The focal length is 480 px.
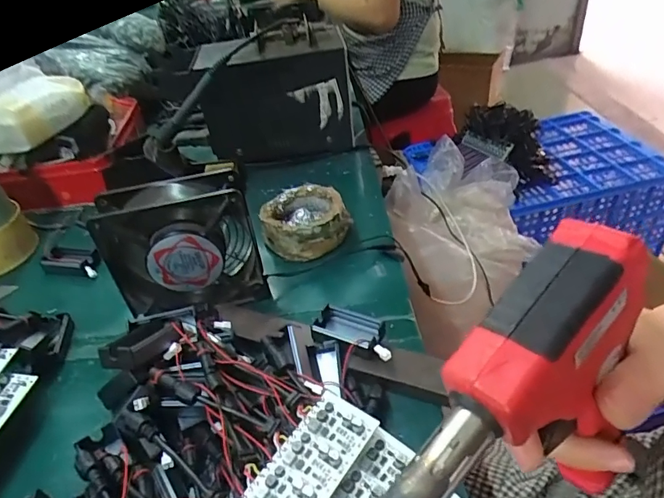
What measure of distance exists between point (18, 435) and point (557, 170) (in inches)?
47.14

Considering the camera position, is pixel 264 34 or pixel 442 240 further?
pixel 442 240

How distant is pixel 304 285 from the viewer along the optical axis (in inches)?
17.95

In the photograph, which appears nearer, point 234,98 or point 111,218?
point 111,218

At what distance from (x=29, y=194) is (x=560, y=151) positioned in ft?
3.931

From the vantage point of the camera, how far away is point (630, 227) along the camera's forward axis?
1.172 meters

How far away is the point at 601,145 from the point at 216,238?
120.9 centimetres

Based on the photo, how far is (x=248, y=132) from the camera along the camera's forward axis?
60.1 cm

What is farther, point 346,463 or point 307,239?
point 307,239

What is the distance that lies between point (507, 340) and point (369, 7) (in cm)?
113.7

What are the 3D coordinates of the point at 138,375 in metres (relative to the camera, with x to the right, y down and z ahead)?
(-0.133, 0.087, 0.328)

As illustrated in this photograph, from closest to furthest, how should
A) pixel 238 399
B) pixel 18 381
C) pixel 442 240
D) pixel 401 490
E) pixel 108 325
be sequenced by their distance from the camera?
pixel 401 490
pixel 238 399
pixel 18 381
pixel 108 325
pixel 442 240

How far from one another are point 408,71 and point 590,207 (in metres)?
0.581

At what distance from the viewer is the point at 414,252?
71.9 centimetres

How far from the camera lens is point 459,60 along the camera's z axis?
2.073 m

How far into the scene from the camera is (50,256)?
49.6cm

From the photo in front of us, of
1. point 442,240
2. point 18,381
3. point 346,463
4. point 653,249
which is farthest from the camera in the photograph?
point 653,249

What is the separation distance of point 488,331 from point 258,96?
18.85 inches

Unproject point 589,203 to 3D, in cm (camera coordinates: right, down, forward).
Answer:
(59.6, -10.5, 110.9)

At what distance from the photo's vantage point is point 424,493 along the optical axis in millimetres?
139

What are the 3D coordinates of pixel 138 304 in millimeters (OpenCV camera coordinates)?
(-170, 49, 420)

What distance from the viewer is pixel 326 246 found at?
0.479 m

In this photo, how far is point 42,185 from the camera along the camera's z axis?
0.570 metres
